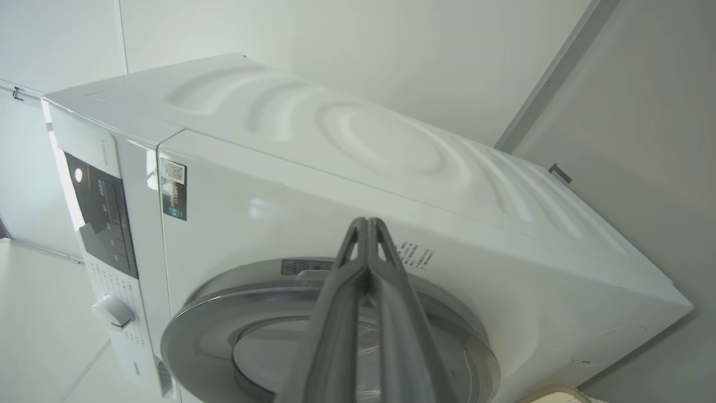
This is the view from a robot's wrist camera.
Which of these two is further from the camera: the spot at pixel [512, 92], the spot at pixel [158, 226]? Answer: The spot at pixel [512, 92], it's more distant.
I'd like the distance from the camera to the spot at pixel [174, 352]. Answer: Somewhere near 34.6 centimetres.
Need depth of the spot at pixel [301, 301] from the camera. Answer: Roughly 29.2 centimetres from the viewpoint.
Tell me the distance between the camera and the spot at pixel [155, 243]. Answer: Roughly 30.9 centimetres.
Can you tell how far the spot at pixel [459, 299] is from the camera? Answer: Around 31.4 centimetres.
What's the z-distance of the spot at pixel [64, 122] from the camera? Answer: The spot at pixel [64, 122] sits about 25.2 centimetres away.
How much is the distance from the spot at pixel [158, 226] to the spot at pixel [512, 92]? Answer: It's about 83.5 centimetres.
